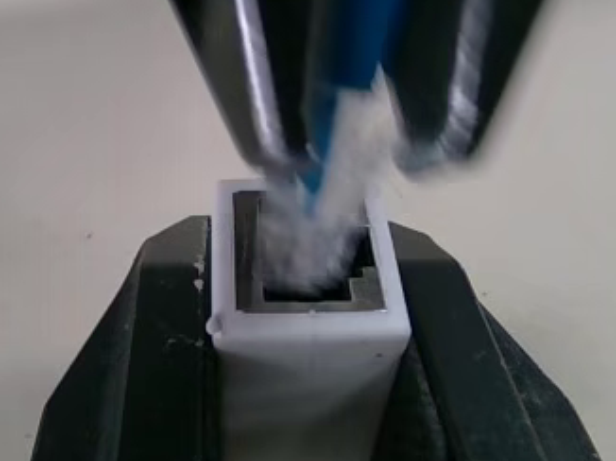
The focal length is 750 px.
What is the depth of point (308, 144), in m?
0.06
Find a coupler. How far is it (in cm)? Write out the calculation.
Position in the image: (301, 382)
Opposite edges: (213, 344), (402, 353)
Span in pixels = √((402 − 213)² + (353 − 344)²) = 189 px
Actual span ≈ 1.8 cm
Distance = focal length × actual span ÷ span in pixels = 750 × 1.8 ÷ 189 = 7.1 cm
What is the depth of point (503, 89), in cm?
5.8
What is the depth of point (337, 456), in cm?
7.9
